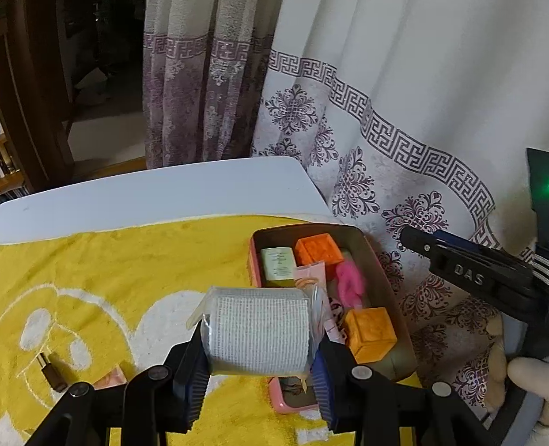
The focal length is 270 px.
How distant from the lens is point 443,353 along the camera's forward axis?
410 mm

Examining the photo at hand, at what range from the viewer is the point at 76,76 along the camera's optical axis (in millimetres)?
2074

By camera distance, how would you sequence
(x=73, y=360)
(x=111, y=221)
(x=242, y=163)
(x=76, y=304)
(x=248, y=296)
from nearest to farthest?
(x=248, y=296) → (x=73, y=360) → (x=76, y=304) → (x=111, y=221) → (x=242, y=163)

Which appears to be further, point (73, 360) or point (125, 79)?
point (125, 79)

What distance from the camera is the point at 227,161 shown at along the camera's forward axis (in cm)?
59.4

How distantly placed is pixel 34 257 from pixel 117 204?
0.195 m

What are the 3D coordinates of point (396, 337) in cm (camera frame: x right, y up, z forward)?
(16.4, -14.7, 31.0)

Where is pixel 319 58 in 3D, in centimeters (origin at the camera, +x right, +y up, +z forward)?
(10.0, 35.3, 50.1)

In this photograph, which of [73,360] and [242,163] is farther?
[242,163]

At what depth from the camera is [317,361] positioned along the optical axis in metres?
0.085

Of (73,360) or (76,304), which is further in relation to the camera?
(76,304)

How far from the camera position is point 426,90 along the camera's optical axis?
287mm

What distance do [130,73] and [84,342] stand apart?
11.729ft

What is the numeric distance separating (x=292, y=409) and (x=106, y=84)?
336.4cm

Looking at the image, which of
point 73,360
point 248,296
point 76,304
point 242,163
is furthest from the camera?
point 242,163

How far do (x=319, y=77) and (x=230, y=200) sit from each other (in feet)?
1.103

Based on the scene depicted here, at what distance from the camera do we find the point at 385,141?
360mm

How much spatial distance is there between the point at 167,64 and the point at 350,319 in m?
0.601

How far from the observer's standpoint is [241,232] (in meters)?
0.447

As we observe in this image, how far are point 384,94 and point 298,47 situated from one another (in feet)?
0.847

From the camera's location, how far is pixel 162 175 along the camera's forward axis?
21.04 inches

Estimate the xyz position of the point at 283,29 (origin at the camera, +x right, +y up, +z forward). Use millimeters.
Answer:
(25, 410, 469)

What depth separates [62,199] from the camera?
448 millimetres
